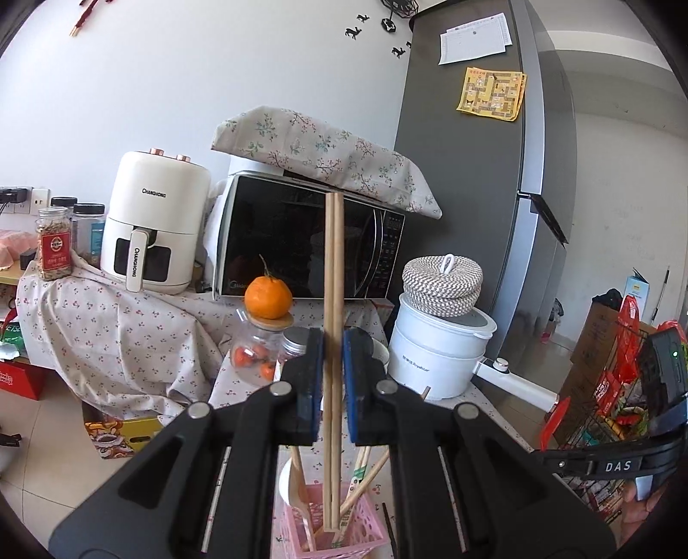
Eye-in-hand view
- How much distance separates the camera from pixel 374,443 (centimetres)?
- 6.4 centimetres
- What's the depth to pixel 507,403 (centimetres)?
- 92.5 centimetres
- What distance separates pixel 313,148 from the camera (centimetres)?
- 48.5 centimetres
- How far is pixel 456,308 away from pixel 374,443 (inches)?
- 17.4 inches
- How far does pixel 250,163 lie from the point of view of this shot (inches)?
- 18.0 inches
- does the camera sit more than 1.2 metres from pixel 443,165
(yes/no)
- No
